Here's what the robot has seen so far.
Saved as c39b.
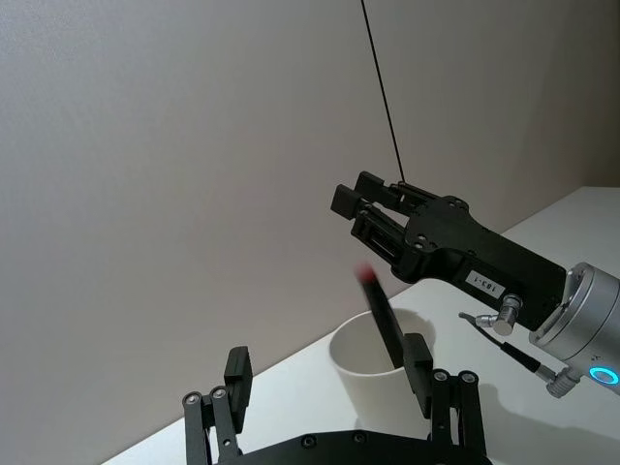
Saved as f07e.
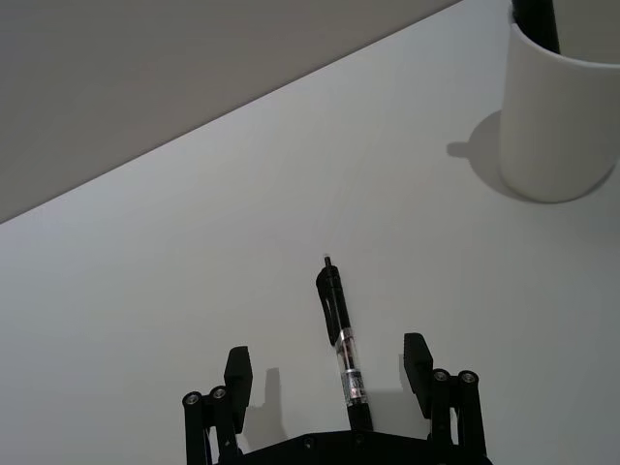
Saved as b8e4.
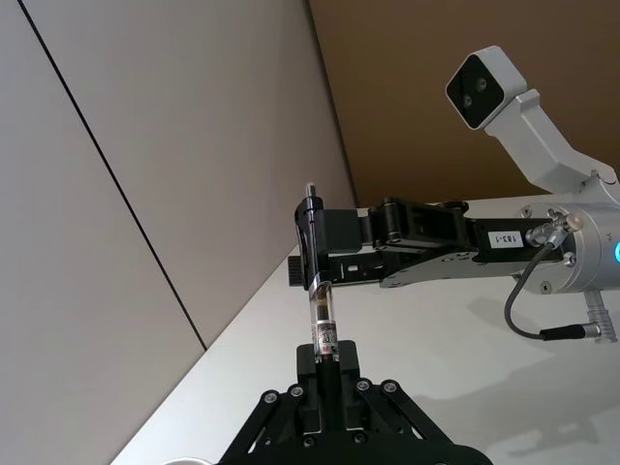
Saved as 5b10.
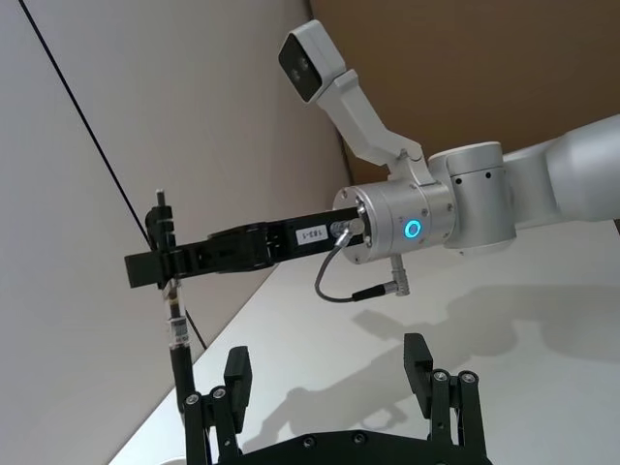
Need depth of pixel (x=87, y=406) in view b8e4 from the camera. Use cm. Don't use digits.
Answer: thirty-nine centimetres
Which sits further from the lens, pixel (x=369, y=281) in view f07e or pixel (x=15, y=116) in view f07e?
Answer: pixel (x=15, y=116) in view f07e
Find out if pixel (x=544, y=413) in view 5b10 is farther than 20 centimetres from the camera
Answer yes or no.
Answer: yes
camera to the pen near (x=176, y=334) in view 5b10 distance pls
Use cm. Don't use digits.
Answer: twenty-three centimetres
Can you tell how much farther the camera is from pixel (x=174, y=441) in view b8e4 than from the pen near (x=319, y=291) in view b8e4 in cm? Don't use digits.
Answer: twenty-three centimetres
